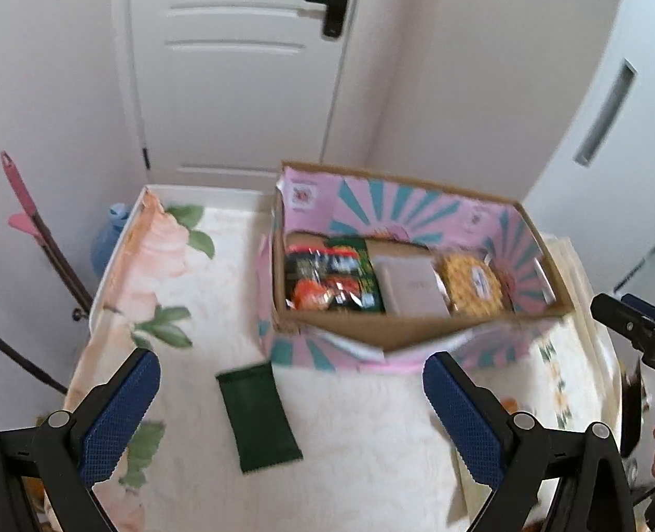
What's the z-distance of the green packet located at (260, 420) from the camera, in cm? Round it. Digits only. 25
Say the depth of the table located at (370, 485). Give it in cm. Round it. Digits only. 23
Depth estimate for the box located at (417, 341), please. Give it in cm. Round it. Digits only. 25
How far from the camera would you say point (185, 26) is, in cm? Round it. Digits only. 76
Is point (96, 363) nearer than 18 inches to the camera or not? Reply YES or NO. YES
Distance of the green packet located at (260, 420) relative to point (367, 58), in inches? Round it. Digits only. 44
